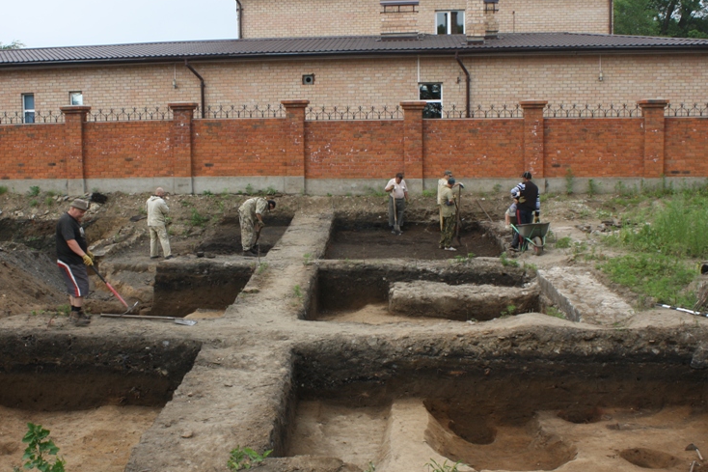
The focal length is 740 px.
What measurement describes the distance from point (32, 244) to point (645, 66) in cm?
1568

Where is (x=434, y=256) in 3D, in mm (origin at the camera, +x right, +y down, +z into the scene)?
(1404, 353, 13180)

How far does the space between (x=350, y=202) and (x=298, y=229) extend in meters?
2.49

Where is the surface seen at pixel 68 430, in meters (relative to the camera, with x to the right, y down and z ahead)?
(-2.50, 1.70, 6.37)

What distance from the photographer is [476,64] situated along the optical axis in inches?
773

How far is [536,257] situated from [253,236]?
15.9ft

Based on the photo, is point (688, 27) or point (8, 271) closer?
point (8, 271)

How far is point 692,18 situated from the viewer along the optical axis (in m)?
36.3

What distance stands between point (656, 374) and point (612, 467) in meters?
1.83

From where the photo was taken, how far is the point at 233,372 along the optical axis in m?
6.26

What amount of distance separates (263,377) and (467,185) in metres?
11.2

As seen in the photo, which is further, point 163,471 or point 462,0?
point 462,0

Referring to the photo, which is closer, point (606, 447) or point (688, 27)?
point (606, 447)

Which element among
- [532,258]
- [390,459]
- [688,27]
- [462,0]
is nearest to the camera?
[390,459]

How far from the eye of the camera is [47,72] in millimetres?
19861

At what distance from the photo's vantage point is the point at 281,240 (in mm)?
12738

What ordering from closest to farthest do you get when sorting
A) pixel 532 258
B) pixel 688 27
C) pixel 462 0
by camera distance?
1. pixel 532 258
2. pixel 462 0
3. pixel 688 27

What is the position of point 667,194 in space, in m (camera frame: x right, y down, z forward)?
(6.60, -0.88, 16.16)

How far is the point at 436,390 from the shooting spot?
699cm

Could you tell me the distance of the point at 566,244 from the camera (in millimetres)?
11810

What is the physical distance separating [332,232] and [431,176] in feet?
10.4

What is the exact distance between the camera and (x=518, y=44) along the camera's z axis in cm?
1957

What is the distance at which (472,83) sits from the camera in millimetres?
19699
